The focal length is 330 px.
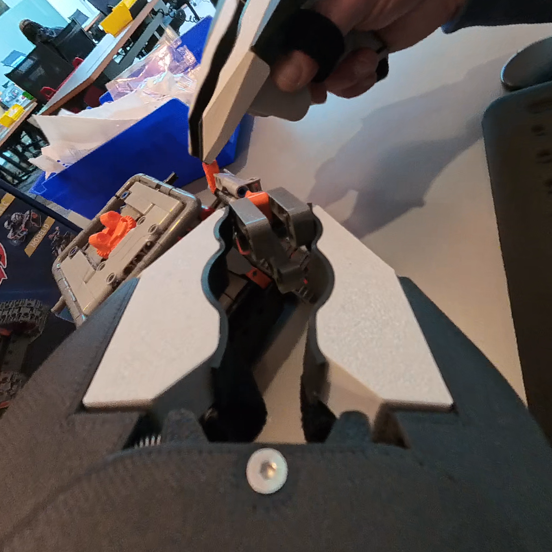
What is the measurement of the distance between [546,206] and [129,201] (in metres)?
0.236

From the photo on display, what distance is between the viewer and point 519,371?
0.530 ft

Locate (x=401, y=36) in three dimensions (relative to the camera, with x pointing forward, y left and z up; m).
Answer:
(0.195, -0.079, 0.154)

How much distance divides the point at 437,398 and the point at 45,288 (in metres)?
0.403

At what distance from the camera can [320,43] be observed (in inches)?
6.46

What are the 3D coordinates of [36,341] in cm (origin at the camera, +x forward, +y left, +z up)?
(35.0, 25.5, -6.6)

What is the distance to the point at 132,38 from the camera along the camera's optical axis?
6.741 feet

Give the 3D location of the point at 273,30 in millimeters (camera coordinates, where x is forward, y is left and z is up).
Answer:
(150, 2, 123)

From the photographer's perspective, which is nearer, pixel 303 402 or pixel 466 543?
pixel 466 543

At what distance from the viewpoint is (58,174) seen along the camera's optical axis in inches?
15.61

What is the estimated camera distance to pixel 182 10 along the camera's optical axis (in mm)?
2796

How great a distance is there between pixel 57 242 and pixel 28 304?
0.071m

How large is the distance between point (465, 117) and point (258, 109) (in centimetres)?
16.7

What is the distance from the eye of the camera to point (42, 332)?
354 millimetres

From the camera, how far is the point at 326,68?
0.176 meters

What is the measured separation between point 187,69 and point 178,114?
184 millimetres

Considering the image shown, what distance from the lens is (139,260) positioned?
16.7 centimetres

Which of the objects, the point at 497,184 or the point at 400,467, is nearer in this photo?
the point at 400,467

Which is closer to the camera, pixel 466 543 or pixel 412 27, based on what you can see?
pixel 466 543

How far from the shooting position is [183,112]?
31.9 centimetres
